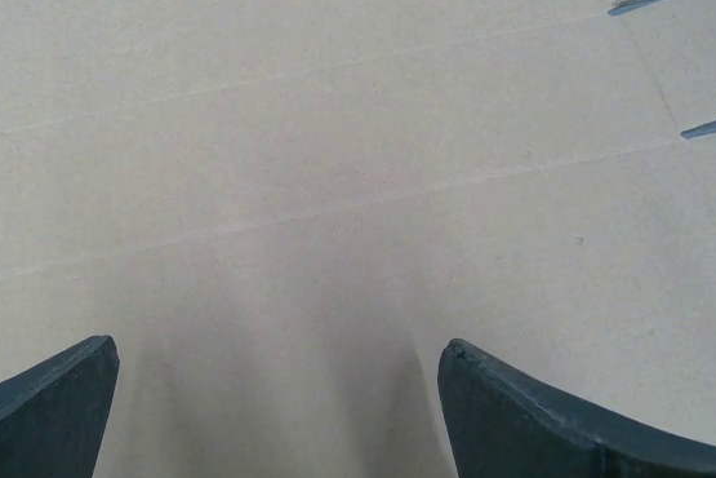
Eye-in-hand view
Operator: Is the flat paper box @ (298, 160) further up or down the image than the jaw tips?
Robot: Up
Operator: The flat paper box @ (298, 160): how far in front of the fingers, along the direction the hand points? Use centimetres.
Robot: 8.3 centimetres
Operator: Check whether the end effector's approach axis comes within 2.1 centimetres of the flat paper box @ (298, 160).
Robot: Yes
